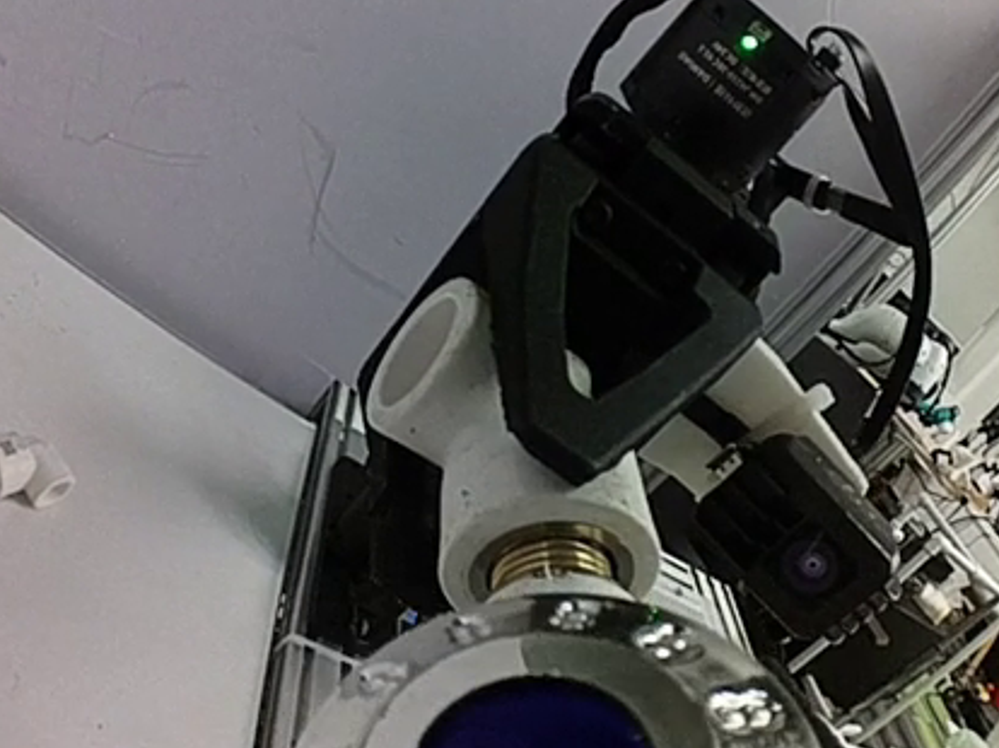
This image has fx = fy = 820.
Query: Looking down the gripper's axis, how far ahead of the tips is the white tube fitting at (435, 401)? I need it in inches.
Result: About 2.4 in.
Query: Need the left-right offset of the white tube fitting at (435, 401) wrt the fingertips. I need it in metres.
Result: Left: 0.029 m.
